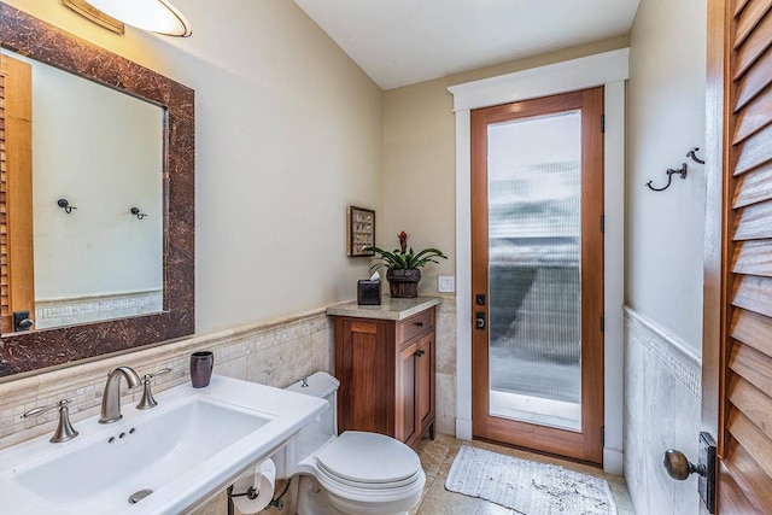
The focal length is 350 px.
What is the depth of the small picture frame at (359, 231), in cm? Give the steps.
Edges: (361, 207), (361, 257)
Physical size ≈ 33.6 cm
Size in pixels = 257 − 207 = 50 px
Depth = focal length × physical size ÷ size in pixels = 350 × 33.6 ÷ 50 = 235.2 cm
